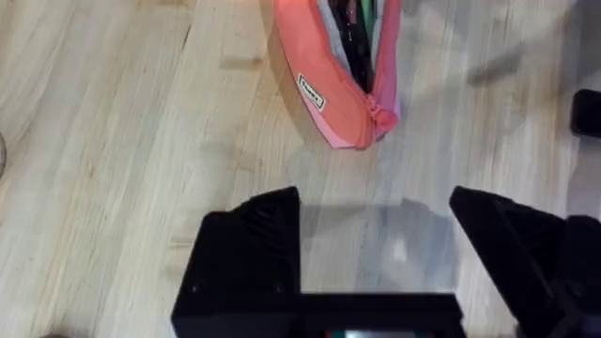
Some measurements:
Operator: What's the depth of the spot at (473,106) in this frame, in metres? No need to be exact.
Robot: I'd estimate 0.35 metres.
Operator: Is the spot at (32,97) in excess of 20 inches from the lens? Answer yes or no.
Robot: No.
